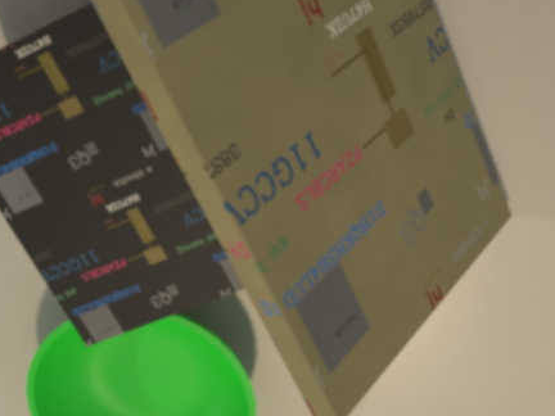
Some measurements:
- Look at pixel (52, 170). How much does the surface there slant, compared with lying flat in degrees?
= 0
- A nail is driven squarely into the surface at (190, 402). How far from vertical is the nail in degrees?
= 1
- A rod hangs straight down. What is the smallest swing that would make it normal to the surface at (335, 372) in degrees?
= 51
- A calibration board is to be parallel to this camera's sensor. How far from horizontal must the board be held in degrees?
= 24
